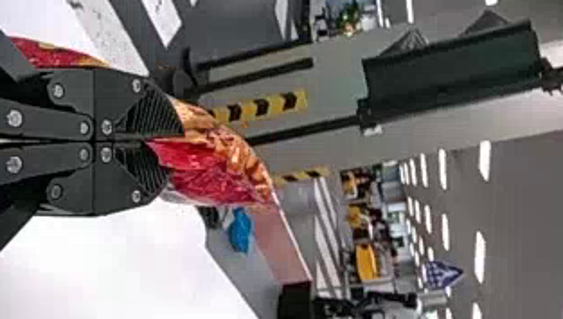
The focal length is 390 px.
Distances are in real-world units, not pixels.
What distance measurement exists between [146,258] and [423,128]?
232.4 centimetres

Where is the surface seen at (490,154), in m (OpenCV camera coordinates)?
(2.761, -0.070, 4.984)

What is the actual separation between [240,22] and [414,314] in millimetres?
3428

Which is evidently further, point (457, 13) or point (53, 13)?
point (457, 13)

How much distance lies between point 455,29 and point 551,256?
2680 millimetres

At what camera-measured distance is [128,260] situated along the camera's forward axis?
60.1 cm

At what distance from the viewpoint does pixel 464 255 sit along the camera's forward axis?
7.640 metres

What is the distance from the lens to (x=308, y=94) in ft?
8.419

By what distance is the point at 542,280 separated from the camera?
163.01 inches

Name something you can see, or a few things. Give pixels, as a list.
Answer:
- crinkled bag (218, 164)

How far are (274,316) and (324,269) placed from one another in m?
3.106

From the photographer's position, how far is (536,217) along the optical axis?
394.6cm

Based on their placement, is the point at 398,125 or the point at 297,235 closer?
the point at 398,125

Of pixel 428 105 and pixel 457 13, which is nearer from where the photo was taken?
pixel 428 105

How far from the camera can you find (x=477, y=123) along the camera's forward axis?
100.60 inches

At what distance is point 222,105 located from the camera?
2721mm

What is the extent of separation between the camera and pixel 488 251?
6.014m

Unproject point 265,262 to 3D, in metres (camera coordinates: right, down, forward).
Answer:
(-0.145, 0.954, 3.701)
